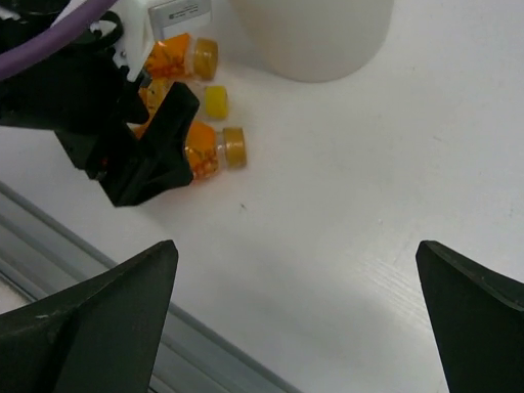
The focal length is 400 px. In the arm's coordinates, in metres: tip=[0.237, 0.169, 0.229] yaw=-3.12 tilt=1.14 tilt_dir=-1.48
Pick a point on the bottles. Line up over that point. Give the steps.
Bottles: at (203, 149)
Where the gripper would land: (339, 285)
Offset right in the picture ≈ -0.117 m
Offset up in the picture ≈ 0.123 m
Picture right, in the arm's axes = (cos(yaw), sin(yaw)) = (cos(-3.12), sin(-3.12)) = (-1.000, -0.022)
Picture up, in the arm's axes = (-sin(yaw), cos(yaw)) = (0.022, -1.000)
Move = offset right × picture right + offset up × picture up = -0.117 × (-1.000, -0.022) + 0.123 × (0.022, -1.000) = (0.120, -0.120) m
New position = tip + move = (0.237, 0.169) + (0.120, -0.120) = (0.357, 0.049) m
Distance to move = √(0.120² + (-0.120)²) = 0.170 m
Lined up before the move (within 0.02 m)? 0.170 ≥ 0.02, so no
